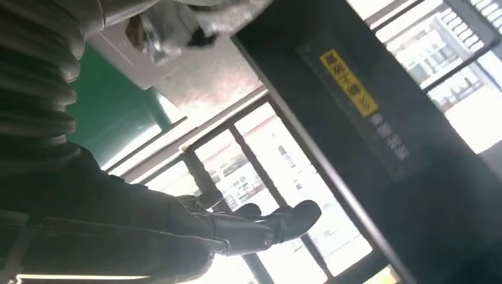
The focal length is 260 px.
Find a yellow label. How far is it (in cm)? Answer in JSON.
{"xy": [347, 81], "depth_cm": 24.5}
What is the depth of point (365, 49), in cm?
24.2
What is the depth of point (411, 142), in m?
0.23
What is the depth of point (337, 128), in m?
0.25
